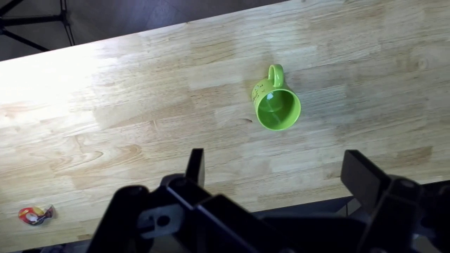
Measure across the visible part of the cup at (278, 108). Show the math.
Actual span ≈ 11.3 cm
Edges: (263, 79), (288, 127)
Span in pixels = √((288 − 263)² + (127 − 79)²) = 54 px
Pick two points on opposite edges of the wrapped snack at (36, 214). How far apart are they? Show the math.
Actual span ≈ 4.9 cm
Edges: (36, 207), (37, 225)
Span in pixels = √((37 − 36)² + (225 − 207)²) = 18 px
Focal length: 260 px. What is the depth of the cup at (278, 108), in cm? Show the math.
Distance = focal length × actual span / span in pixels = 260 × 11.3 / 54 = 54.4 cm
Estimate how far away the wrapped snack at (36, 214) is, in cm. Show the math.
Distance = focal length × actual span / span in pixels = 260 × 4.9 / 18 = 70.8 cm
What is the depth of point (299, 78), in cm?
56.4
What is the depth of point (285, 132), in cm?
62.0
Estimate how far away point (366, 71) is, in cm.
56.1
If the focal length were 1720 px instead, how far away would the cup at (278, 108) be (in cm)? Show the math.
Distance = focal length × actual span / span in pixels = 1720 × 11.3 / 54 = 359.9 cm
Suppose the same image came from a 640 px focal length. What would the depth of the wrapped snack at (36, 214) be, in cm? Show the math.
Distance = focal length × actual span / span in pixels = 640 × 4.9 / 18 = 174.2 cm
